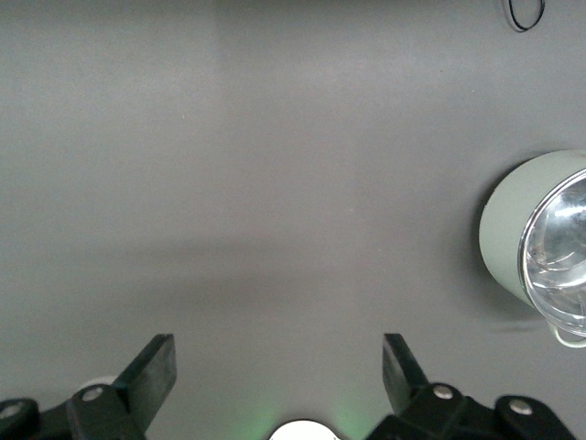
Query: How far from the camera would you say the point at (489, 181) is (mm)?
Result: 570 millimeters, roughly.
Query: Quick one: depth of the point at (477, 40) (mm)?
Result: Approximately 521 millimeters.
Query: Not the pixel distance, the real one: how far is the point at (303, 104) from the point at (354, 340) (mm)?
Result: Around 420 millimeters.
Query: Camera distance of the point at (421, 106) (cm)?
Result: 54.4 centimeters.
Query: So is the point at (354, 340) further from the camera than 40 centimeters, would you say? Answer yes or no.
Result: yes
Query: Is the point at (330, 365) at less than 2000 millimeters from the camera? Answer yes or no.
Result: yes
